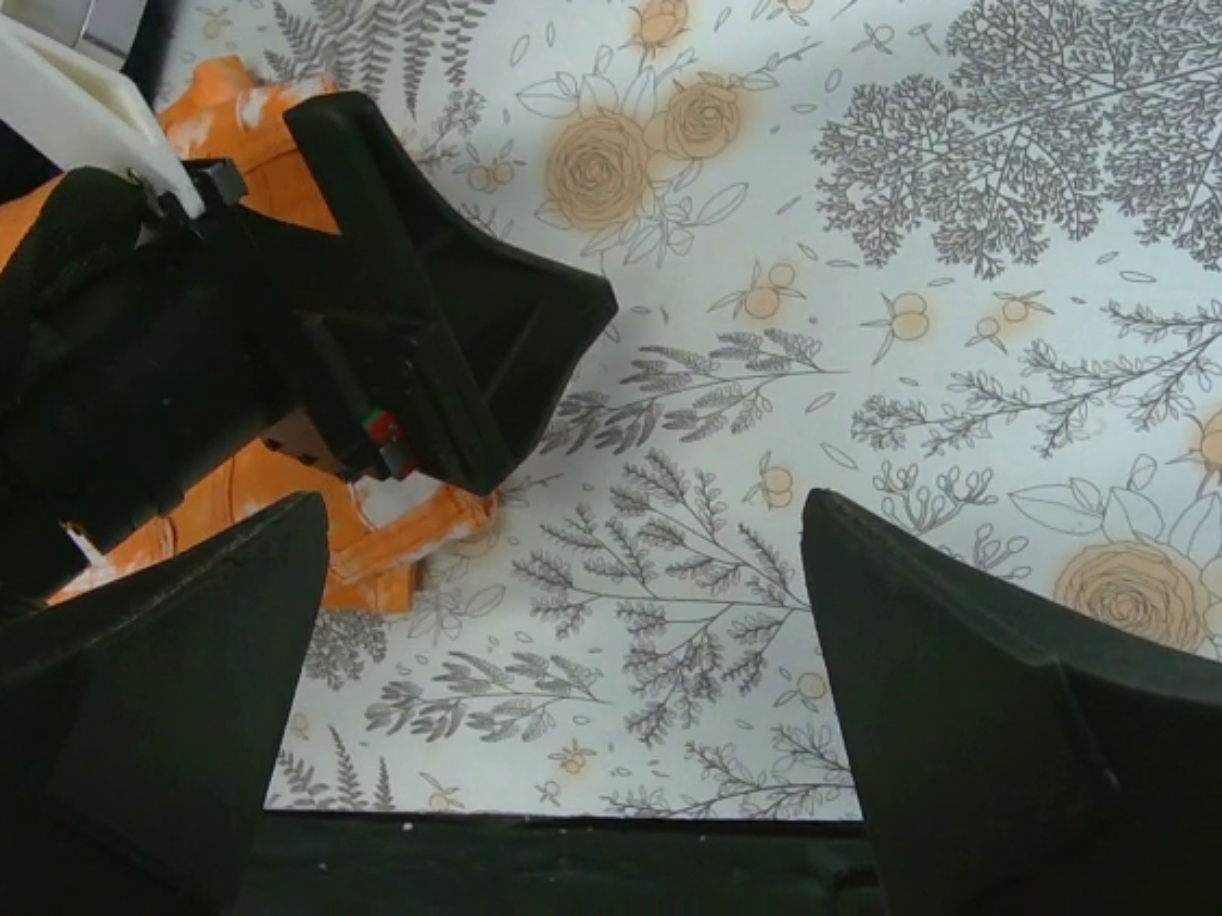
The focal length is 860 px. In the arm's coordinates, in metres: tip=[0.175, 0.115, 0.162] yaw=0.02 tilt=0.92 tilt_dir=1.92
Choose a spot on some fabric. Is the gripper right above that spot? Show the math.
Fabric: at (385, 524)
Going straight down, the gripper lands at: (749, 454)
Error right in the picture ≈ -0.119 m
Error up in the picture ≈ -0.025 m
Picture right, in the arm's axes = (cos(yaw), sin(yaw)) = (cos(0.02), sin(0.02)) = (1.000, 0.020)
Picture up, in the arm's axes = (-sin(yaw), cos(yaw)) = (-0.020, 1.000)
Move = error right * picture right + error up * picture up = -0.119 * (1.000, 0.020) + (-0.025) * (-0.020, 1.000) = (-0.118, -0.027) m
Target = tip + move = (0.175, 0.115) + (-0.118, -0.027) = (0.057, 0.088) m
Length of the move = sqrt((-0.118)^2 + (-0.027)^2) = 0.121 m
Lined up (within 0.02 m)? 0.121 >= 0.02, so no
